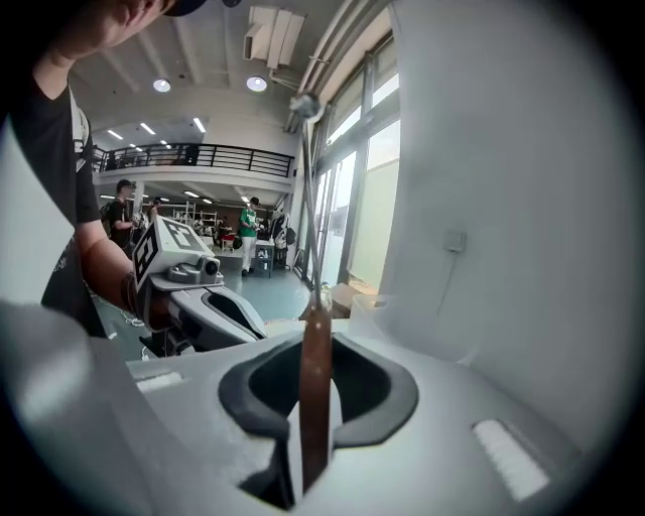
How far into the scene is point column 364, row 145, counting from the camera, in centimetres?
Estimated at 170 centimetres.
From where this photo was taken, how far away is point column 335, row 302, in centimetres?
Somewhere near 95 centimetres.
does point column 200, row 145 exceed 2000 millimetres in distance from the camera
yes
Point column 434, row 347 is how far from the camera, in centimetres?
56 centimetres from the camera.
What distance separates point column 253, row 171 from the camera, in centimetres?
Somewhere near 437 centimetres.
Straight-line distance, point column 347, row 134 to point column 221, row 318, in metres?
I'd say 2.63 metres.
